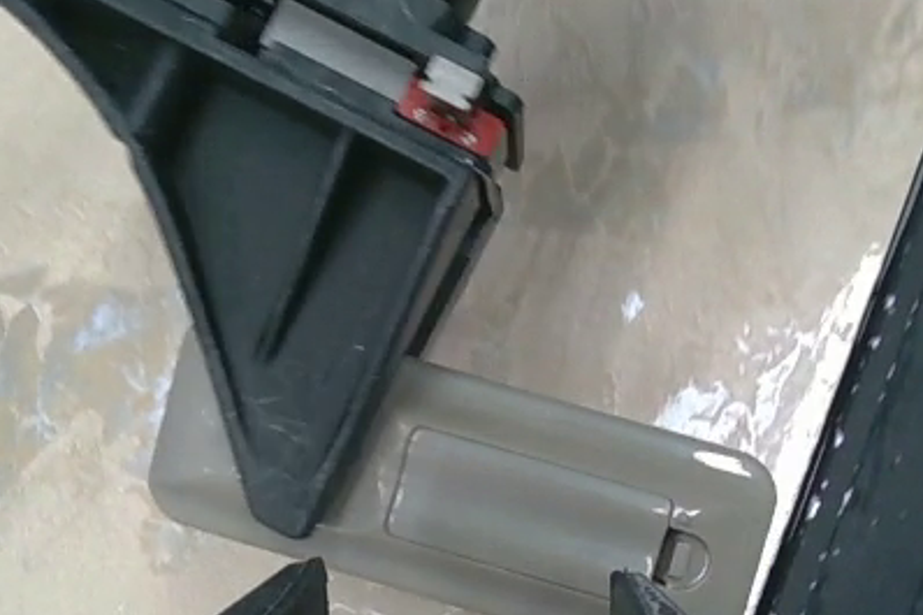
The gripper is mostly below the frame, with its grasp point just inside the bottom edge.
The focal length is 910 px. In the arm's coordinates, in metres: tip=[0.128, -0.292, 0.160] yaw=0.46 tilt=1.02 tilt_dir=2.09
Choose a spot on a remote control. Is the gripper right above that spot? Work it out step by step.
Remote control: at (525, 516)
Spot straight below the gripper: (492, 593)
Error right in the image ≈ 0.007 m
Error up in the image ≈ 0.014 m
Image right, in the arm's axes = (cos(yaw), sin(yaw)) = (cos(0.46), sin(0.46)) = (0.896, 0.444)
Image up, in the arm's axes = (-sin(yaw), cos(yaw)) = (-0.444, 0.896)
Move = error right × image right + error up × image up = 0.007 × (0.896, 0.444) + 0.014 × (-0.444, 0.896) = (0.000, 0.016) m
Goal = tip + move = (0.128, -0.292) + (0.000, 0.016) = (0.128, -0.276) m
Distance to move = √(0.000² + 0.016²) = 0.016 m
Lined up (within 0.02 m)? 0.016 < 0.02, so yes
